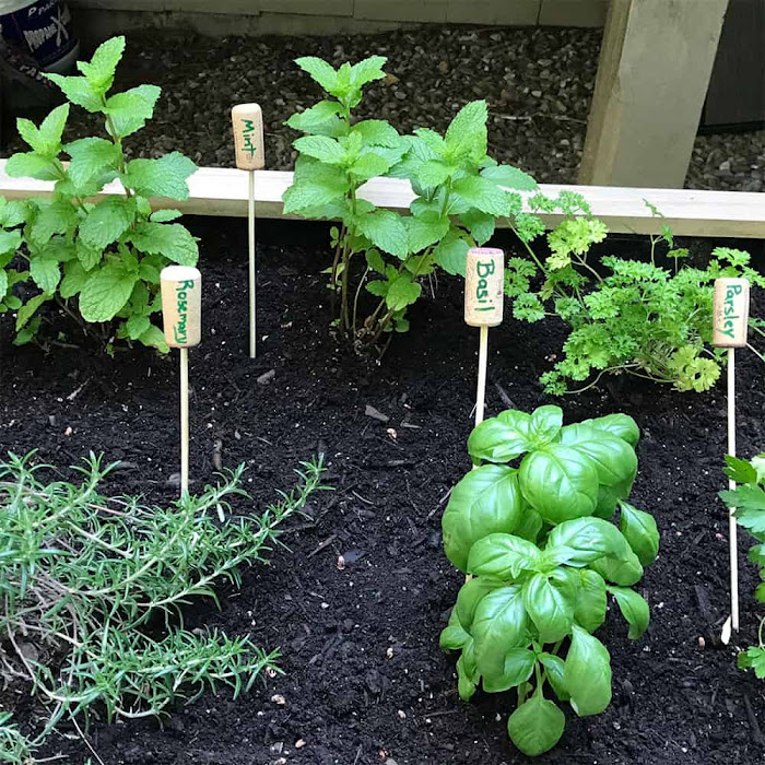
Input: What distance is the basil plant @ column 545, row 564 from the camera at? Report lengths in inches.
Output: It's about 29.5 inches away.
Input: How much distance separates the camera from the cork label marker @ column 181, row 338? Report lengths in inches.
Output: The camera is 33.7 inches from the cork label marker @ column 181, row 338.
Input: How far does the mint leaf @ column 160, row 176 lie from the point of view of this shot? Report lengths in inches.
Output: The mint leaf @ column 160, row 176 sits about 36.2 inches away.
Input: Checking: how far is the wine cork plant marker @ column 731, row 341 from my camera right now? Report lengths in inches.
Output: It's 34.6 inches away.
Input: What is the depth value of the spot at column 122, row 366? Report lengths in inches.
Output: Approximately 39.7 inches.
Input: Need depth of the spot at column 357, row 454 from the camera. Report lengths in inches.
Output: 37.8 inches, roughly.
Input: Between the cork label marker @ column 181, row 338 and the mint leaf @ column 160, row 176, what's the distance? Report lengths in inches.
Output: That's roughly 4.9 inches.
